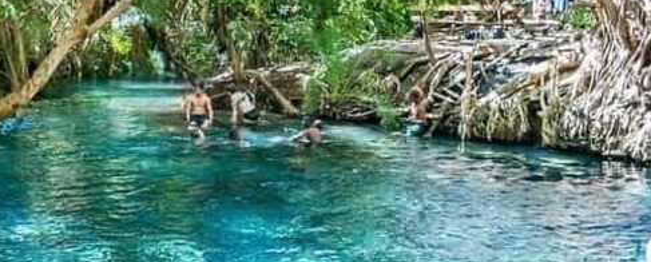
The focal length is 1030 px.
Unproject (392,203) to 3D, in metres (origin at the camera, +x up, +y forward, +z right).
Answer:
(-0.84, 12.01, 0.76)

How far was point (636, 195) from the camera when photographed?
498 inches

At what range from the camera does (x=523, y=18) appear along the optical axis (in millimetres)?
28569

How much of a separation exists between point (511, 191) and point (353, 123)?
8.14 meters

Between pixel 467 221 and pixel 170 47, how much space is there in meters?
15.1

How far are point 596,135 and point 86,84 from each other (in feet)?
73.1

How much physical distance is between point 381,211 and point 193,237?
2.46 metres

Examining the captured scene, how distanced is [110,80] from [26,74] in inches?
703

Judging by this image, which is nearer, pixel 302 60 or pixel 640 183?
pixel 640 183

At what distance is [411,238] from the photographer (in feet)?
33.4

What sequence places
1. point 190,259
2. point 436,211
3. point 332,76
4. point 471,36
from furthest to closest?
point 471,36, point 332,76, point 436,211, point 190,259

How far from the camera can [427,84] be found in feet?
64.3

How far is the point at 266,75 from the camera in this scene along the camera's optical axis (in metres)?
22.9

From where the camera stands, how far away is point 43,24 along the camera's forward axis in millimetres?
18983

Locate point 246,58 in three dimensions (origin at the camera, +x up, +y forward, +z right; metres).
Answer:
(1.78, 25.06, -1.93)

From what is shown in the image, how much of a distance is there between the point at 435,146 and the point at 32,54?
334 inches

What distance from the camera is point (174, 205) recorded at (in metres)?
11.6

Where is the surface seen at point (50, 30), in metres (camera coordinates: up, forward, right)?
(1.98, 19.78, -5.41)

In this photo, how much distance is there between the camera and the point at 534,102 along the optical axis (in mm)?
17214

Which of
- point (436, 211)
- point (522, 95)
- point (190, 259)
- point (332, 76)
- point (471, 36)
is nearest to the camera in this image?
point (190, 259)

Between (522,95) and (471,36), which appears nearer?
(522,95)

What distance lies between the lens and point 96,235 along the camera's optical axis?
9.85 meters

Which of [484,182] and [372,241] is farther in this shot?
[484,182]
